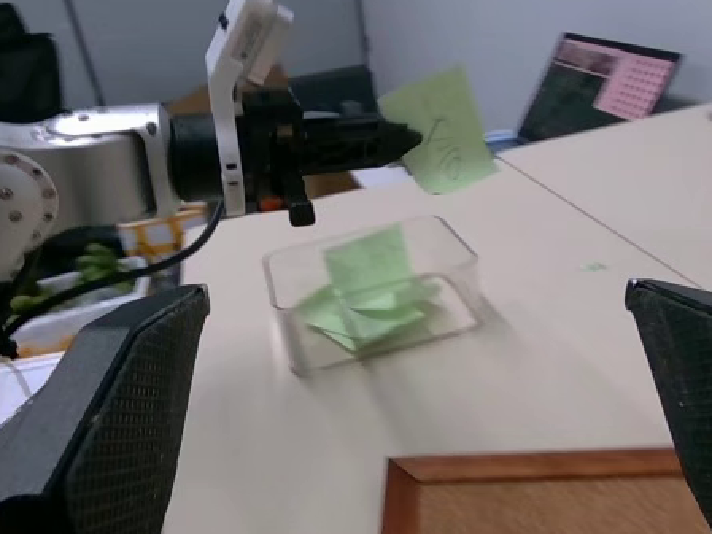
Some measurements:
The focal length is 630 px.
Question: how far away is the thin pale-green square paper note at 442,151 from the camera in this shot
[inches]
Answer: 14.4 in, roughly.

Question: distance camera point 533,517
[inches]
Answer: About 11.7 in from the camera.

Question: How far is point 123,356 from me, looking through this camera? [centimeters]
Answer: About 7.2 cm from the camera.

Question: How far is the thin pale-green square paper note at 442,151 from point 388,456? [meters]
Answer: Approximately 0.176 m.

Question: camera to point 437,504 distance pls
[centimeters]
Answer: Around 31.4 cm.

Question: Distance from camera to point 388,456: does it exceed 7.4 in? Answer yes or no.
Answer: Yes.

